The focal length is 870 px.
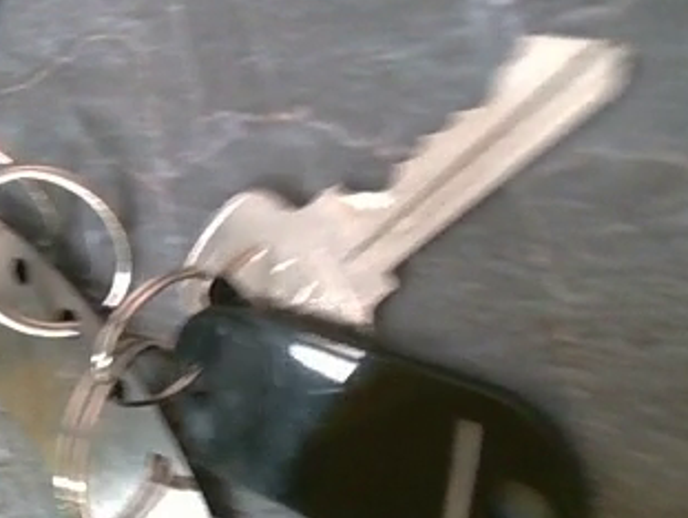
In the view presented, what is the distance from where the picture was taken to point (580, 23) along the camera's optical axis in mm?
73

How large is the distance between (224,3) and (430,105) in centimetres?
2.7

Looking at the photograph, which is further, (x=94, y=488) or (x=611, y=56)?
(x=94, y=488)

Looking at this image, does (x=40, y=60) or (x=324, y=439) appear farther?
(x=40, y=60)

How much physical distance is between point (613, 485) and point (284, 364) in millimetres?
34

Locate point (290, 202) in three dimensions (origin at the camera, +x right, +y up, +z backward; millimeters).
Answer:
(-6, 6, -92)

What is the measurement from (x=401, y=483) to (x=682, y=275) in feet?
0.107

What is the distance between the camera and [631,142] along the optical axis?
0.238 ft

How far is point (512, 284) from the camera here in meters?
0.080

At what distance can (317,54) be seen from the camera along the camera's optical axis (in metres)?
0.087

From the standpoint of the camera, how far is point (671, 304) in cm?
7.3

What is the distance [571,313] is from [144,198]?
5.3cm

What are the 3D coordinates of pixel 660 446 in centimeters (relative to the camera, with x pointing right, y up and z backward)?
(2.6, -1.6, -7.5)

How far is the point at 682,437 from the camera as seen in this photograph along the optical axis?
0.074 m

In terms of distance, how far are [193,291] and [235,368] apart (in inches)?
0.47

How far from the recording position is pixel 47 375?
0.121 meters

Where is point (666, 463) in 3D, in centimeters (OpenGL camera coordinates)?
(2.7, -1.7, -7.5)

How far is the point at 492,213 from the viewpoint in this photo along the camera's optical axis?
0.080 metres

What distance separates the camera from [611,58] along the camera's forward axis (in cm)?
7.2

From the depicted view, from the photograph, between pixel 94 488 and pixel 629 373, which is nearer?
pixel 629 373
